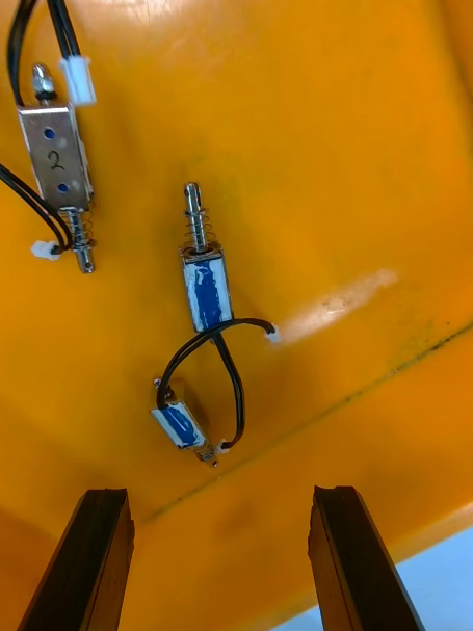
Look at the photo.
> Of pixel 309,253 and pixel 148,124, which one is farther from the camera?
Pixel 309,253
> How much is the distance from pixel 409,470 to pixel 309,253?
9.9 centimeters
> how far is it pixel 388,326 to pixel 96,106
14.8 centimeters
> Camera-wise, pixel 96,106 or pixel 296,347, which is closer?
Pixel 96,106
> I need the actual distance from pixel 84,327 to pixel 296,347, not the on-screen one.
9.1 centimeters
> Could you figure out which of pixel 84,327 and pixel 388,326 is farther away?
Pixel 388,326
